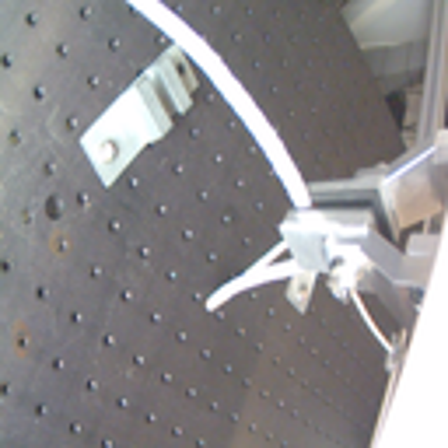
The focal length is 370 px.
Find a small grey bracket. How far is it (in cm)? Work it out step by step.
Location: (141, 117)
Endpoints: (120, 96), (160, 135)
Apparent span = sqrt((160 - 120)^2 + (135 - 96)^2) = 56 px
Real span: about 3.4 cm
Depth = focal length * real span / apparent span = 370 * 3.4 / 56 = 22.5 cm
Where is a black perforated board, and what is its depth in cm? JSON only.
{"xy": [106, 337], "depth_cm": 23.3}
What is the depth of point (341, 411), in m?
0.390
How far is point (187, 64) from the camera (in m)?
0.258
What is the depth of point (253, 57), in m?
0.304
